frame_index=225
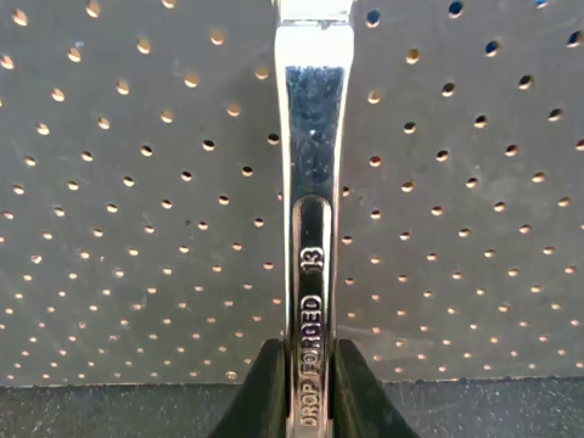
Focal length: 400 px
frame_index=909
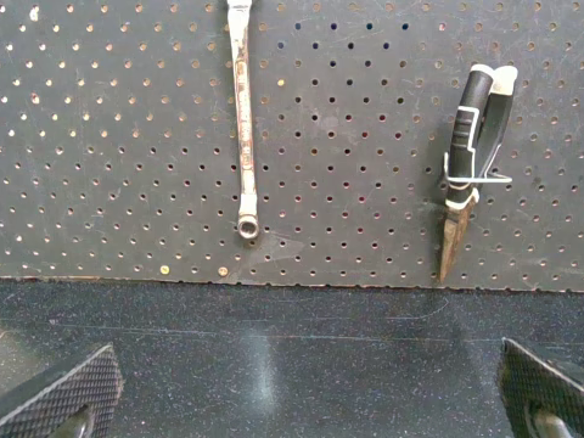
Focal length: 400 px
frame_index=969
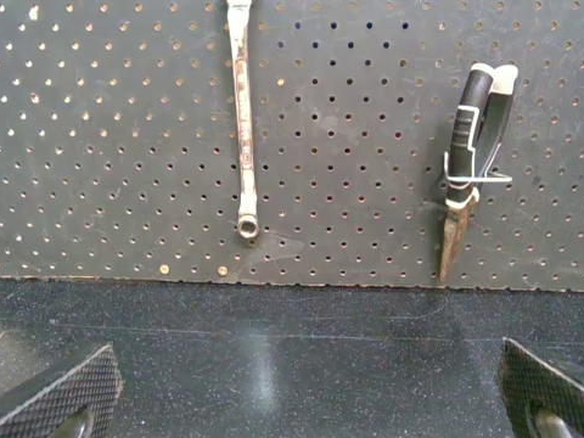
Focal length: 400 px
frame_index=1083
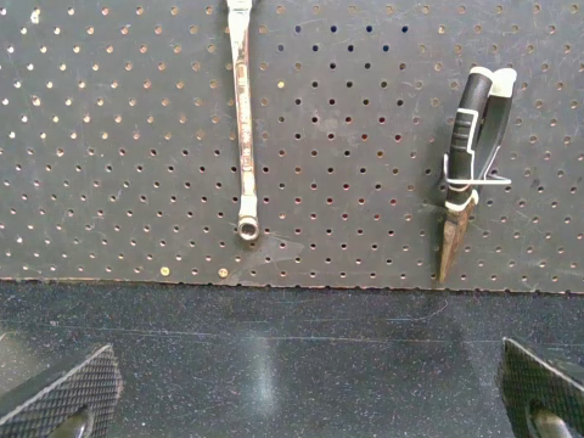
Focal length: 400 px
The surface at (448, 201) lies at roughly 297 millimetres from the camera.
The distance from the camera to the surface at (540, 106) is 294 millimetres.
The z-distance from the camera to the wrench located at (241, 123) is 304 millimetres.
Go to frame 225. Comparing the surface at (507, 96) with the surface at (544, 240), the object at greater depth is the surface at (544, 240).
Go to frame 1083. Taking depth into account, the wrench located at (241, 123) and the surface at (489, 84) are 180 millimetres apart.
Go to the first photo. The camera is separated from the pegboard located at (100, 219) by 184 millimetres.
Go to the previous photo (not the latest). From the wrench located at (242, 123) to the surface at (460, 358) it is 236 millimetres.
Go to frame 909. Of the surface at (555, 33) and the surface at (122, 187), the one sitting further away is the surface at (122, 187).
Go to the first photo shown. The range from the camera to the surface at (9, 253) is 202 millimetres.
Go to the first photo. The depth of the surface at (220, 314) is 220 millimetres.
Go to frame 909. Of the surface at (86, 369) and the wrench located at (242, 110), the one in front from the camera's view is the surface at (86, 369).
